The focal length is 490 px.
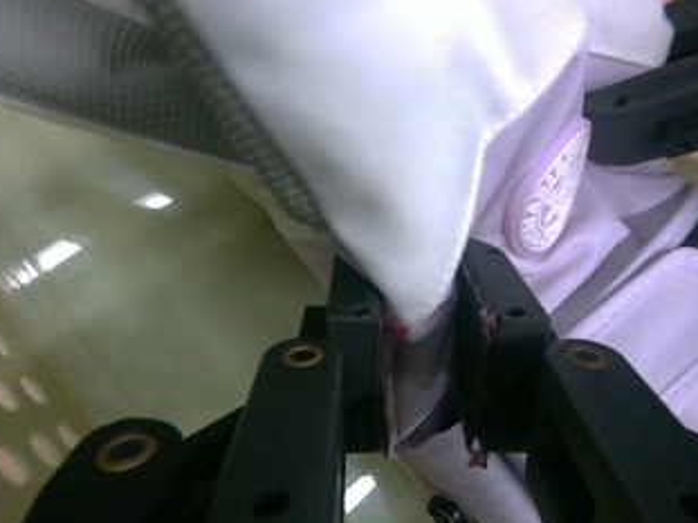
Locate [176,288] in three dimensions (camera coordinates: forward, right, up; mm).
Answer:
(155, -54, -8)

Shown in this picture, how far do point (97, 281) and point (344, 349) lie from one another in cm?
10.6

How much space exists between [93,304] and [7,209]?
0.037 metres

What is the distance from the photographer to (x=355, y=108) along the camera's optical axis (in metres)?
0.073

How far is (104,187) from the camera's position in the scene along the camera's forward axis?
15.7 centimetres

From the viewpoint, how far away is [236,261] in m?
0.160

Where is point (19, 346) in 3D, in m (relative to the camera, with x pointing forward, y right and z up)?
(0.133, -0.088, -0.023)

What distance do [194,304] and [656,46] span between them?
142 mm

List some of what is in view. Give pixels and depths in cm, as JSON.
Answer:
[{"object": "glove", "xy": [378, 131], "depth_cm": 7.5}, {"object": "round embossed badge", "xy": [548, 198], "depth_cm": 10.3}]

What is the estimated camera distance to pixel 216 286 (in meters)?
0.157

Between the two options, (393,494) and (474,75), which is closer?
(474,75)

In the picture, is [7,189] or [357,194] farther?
[7,189]

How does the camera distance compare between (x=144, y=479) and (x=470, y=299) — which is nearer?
(x=144, y=479)

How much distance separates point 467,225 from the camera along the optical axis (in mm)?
83

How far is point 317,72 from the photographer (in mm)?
71

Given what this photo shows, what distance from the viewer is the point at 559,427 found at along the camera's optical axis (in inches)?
2.32

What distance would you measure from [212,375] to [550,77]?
0.402 ft

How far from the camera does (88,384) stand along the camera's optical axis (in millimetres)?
141
